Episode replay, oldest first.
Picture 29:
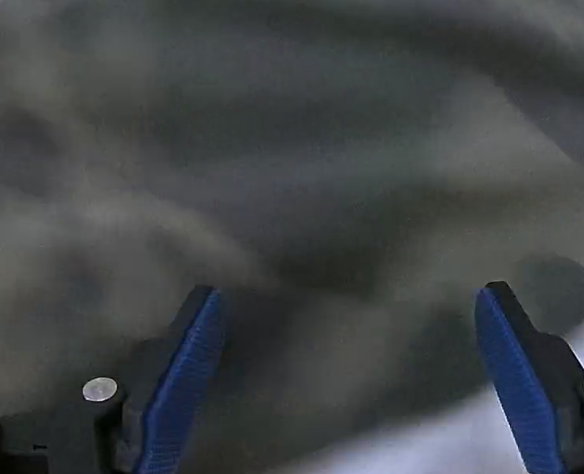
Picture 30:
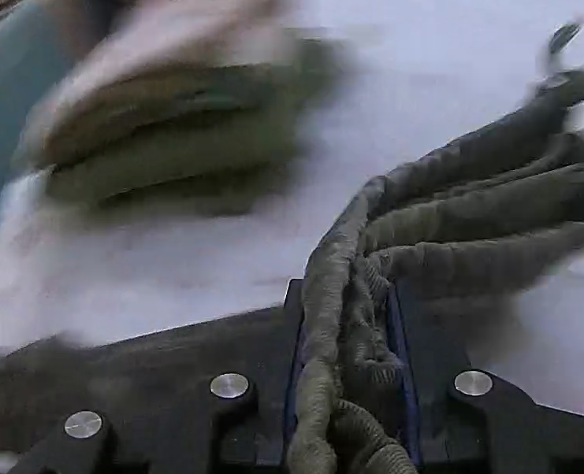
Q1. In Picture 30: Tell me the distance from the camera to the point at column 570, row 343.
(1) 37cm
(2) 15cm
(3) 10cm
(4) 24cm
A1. 4

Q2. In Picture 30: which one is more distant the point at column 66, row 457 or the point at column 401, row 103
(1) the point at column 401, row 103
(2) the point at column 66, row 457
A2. 1

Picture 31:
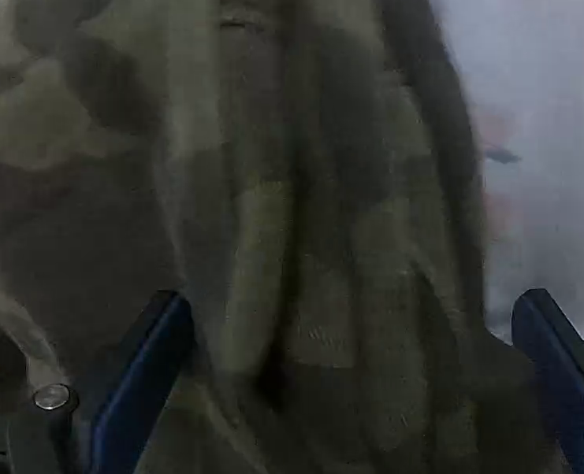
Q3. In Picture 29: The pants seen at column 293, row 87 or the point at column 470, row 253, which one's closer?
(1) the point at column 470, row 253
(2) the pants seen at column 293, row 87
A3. 1

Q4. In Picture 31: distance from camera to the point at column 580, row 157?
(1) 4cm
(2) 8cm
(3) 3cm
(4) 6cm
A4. 2

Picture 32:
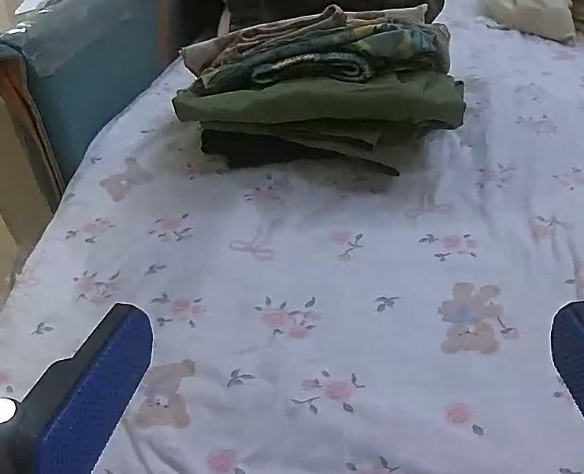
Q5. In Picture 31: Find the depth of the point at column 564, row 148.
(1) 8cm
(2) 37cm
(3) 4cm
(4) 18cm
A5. 1

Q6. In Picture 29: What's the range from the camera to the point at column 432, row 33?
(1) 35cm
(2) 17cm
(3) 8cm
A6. 2

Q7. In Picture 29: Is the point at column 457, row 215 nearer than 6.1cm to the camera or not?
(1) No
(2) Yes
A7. 1

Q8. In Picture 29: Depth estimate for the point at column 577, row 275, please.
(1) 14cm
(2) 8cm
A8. 1

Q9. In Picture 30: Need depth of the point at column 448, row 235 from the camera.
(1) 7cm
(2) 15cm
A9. 2

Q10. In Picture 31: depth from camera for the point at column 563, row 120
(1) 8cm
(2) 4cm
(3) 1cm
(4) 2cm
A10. 1

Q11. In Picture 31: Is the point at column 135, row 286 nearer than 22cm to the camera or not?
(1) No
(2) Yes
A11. 2

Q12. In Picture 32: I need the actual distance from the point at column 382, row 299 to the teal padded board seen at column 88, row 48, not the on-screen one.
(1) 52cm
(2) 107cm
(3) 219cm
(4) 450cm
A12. 1

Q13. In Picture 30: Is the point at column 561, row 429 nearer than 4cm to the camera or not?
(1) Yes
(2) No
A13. 2

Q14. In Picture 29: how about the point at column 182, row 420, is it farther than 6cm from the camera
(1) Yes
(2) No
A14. 1

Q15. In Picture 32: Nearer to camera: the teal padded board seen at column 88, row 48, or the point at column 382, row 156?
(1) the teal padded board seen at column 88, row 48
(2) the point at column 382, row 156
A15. 2

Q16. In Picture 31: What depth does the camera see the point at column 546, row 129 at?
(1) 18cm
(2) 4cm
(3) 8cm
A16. 3

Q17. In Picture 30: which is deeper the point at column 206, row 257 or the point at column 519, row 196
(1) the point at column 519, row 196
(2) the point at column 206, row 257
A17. 2

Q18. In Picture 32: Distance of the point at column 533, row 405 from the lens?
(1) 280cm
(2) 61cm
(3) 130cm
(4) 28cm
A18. 4

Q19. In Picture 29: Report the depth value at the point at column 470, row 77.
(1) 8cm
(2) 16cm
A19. 2

